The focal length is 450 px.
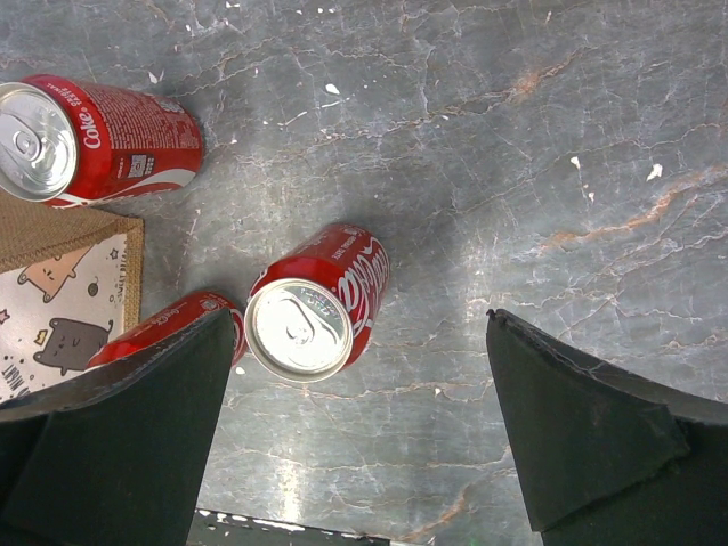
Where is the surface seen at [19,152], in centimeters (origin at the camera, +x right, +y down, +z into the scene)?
(-16.3, -5.7, 20.9)

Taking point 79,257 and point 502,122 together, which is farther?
point 79,257

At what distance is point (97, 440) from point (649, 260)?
31.4 cm

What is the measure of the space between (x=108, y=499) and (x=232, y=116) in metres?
0.272

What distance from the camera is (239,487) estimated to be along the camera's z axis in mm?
395

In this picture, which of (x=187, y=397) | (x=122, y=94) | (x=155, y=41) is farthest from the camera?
(x=155, y=41)

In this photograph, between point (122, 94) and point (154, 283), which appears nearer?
point (122, 94)

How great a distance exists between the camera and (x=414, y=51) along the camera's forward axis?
10.78 inches

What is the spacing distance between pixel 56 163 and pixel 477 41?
0.239 m

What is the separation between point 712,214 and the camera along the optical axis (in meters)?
0.273

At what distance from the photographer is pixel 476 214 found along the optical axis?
0.296 m

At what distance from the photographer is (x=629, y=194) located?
0.909 feet

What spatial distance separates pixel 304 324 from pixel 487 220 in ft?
0.497

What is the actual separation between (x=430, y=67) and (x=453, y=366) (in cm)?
20.5

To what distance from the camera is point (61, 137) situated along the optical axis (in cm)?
20.6

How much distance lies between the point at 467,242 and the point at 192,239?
202mm

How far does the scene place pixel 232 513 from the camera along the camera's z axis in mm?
405

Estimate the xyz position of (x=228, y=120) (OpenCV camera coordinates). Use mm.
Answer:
(-93, -105, 304)

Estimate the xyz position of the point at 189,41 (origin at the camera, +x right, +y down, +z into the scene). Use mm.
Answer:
(-115, -154, 293)

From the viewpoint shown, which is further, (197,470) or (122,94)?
(122,94)

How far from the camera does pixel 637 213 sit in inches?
11.00

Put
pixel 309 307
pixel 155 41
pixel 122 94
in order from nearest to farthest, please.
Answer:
pixel 309 307
pixel 122 94
pixel 155 41

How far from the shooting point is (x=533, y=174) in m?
0.283
